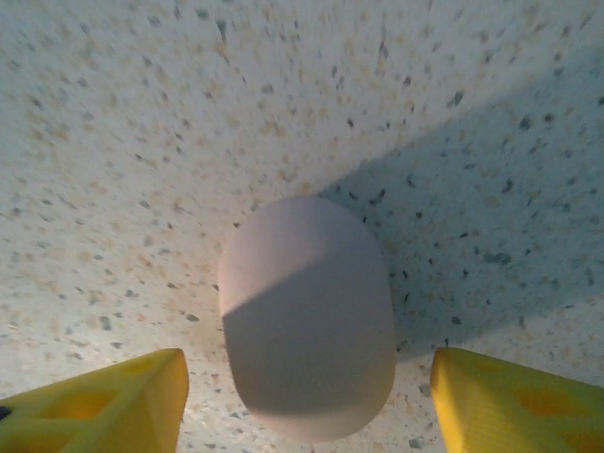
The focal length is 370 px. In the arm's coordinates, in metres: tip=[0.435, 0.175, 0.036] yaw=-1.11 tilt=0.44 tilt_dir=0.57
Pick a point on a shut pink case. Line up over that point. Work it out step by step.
Shut pink case: pixel (306, 316)
Spot straight below the gripper: (308, 367)
Error right in the image ~ 0.000 m
Error up in the image ~ 0.014 m
Image right, in the arm's axes = (cos(yaw), sin(yaw)) = (cos(-1.11), sin(-1.11)) = (0.445, -0.896)
Image up, in the arm's axes = (-sin(yaw), cos(yaw)) = (0.896, 0.445)
Move = error right * image right + error up * image up = 0.000 * (0.445, -0.896) + 0.014 * (0.896, 0.445) = (0.013, 0.006) m
Target = tip + move = (0.435, 0.175) + (0.013, 0.006) = (0.448, 0.181) m
Length of the move = sqrt(0.013**2 + 0.006**2) = 0.014 m
Lined up to begin with (within 0.02 m)? 0.014 < 0.02, so yes
